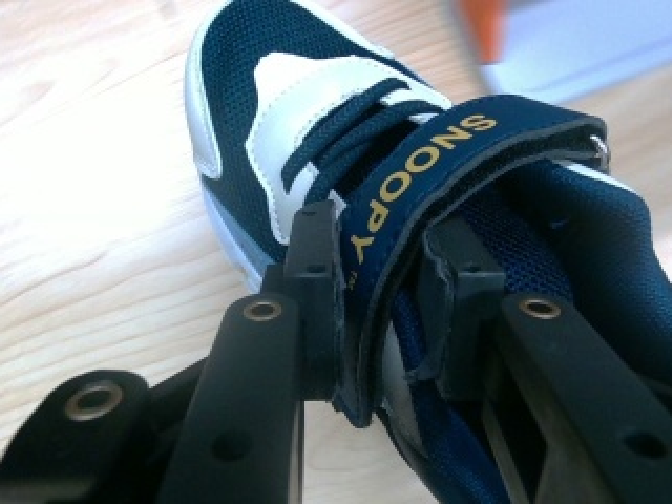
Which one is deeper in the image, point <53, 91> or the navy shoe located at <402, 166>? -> Farther: point <53, 91>
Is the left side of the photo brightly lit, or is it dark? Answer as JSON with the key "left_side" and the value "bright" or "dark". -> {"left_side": "bright"}
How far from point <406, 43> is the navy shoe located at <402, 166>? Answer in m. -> Around 0.175 m, point to point.
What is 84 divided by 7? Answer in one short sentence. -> 84 divided by 7 is 12.
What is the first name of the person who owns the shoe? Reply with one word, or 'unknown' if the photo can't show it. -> Unknown
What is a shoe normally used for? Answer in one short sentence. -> It is worn on the foot to protect it while walking.
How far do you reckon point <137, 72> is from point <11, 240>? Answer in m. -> About 0.106 m.
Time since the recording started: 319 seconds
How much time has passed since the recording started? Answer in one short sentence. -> 319 seconds have passed since the recording started.
